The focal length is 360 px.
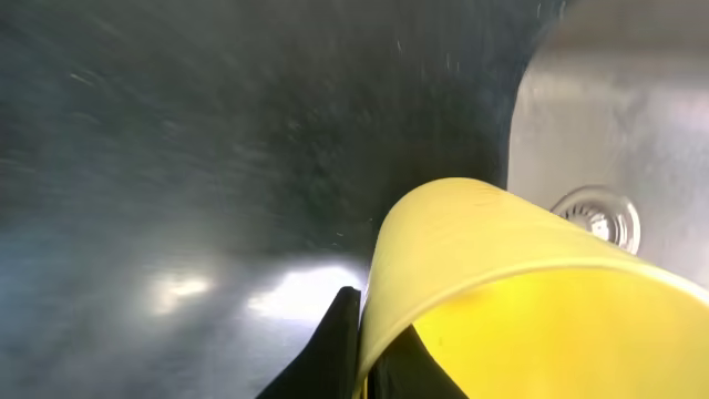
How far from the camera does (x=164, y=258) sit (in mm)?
174

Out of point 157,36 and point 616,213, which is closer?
point 157,36

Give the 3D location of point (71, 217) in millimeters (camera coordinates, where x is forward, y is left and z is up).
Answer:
(164, 128, -8)

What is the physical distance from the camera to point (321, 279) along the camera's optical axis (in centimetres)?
18.9

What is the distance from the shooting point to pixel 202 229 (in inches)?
6.91

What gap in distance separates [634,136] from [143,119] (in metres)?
0.278

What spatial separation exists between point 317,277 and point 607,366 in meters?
0.125

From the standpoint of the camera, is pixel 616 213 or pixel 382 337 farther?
pixel 616 213

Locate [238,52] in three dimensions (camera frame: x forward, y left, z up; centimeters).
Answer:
(17.1, 5.2, 7.1)

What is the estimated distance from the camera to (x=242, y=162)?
0.175 m

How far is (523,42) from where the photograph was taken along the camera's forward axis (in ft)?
0.659

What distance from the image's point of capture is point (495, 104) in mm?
199

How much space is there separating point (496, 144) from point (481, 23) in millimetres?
66

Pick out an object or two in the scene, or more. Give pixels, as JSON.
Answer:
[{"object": "yellow cup", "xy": [521, 299]}]

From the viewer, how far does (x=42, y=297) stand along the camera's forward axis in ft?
0.543

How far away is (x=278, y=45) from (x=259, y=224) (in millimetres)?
88

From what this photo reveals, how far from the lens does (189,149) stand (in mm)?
171

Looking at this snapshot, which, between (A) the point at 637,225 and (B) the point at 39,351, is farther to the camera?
(A) the point at 637,225
